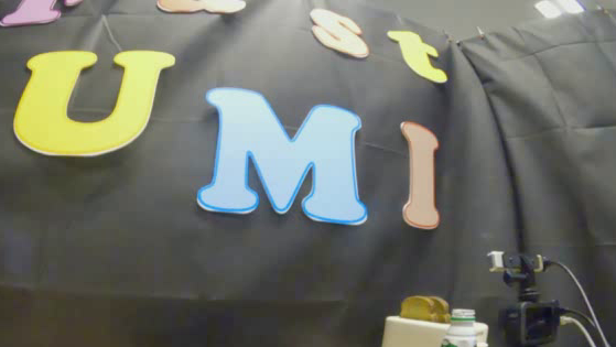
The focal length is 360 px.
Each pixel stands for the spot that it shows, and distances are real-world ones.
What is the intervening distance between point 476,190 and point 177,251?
89.1cm

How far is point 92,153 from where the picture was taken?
61.7 cm

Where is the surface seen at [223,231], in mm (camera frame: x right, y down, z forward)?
(-165, 128, 662)

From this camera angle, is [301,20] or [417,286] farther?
[301,20]

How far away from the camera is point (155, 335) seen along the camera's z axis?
21.22 inches

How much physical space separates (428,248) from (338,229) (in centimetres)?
28.2

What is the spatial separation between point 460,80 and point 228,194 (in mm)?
1045

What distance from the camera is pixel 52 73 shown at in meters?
0.655

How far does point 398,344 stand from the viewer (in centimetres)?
65.6

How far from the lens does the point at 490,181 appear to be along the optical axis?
3.386ft

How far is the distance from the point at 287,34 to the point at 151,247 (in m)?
0.774

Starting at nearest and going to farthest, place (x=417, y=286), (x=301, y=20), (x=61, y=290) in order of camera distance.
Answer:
(x=61, y=290), (x=417, y=286), (x=301, y=20)

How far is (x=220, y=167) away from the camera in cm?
71.1

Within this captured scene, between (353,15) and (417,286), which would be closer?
(417,286)

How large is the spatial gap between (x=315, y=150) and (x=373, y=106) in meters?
0.278

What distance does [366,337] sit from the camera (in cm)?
71.3

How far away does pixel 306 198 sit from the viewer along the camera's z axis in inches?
30.04

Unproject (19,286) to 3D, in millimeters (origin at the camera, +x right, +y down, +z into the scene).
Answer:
(-535, 214, 461)

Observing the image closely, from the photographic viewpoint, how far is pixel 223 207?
0.679 meters

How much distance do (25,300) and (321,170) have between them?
0.700 m

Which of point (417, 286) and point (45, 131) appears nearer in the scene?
point (45, 131)

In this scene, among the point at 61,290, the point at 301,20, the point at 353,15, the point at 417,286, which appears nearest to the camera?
the point at 61,290

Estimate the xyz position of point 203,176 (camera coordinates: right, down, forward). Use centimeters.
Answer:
(-20.9, 0.4, 69.3)
